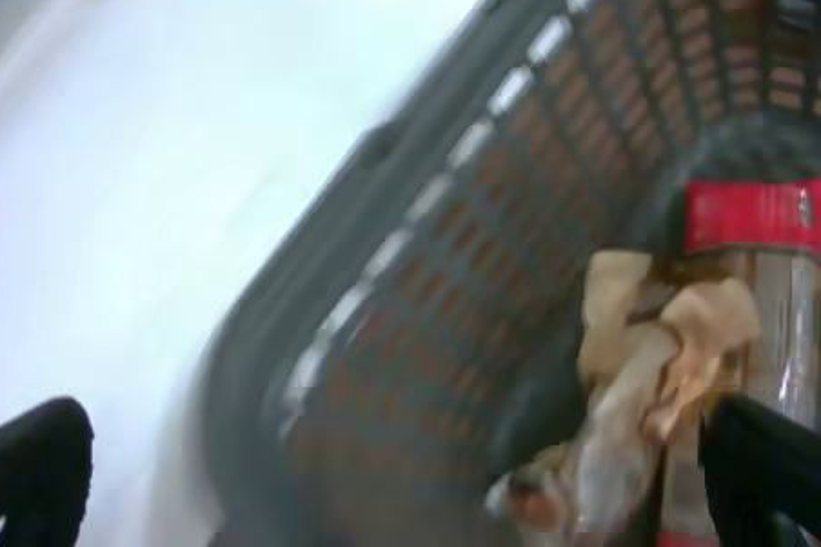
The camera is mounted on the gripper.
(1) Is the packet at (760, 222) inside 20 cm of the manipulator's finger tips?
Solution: no
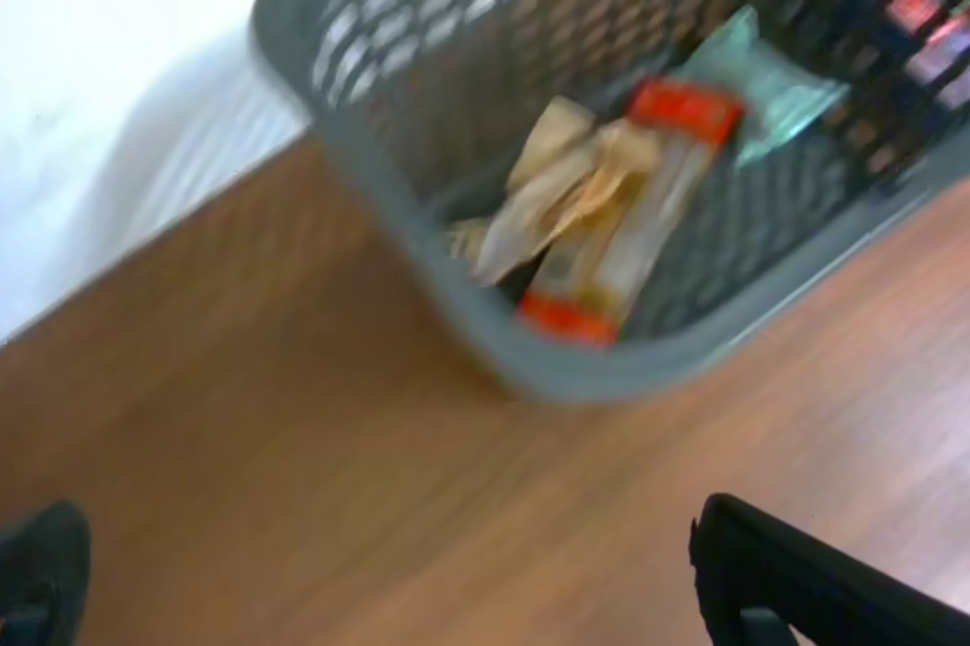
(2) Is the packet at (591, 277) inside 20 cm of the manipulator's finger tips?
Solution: no
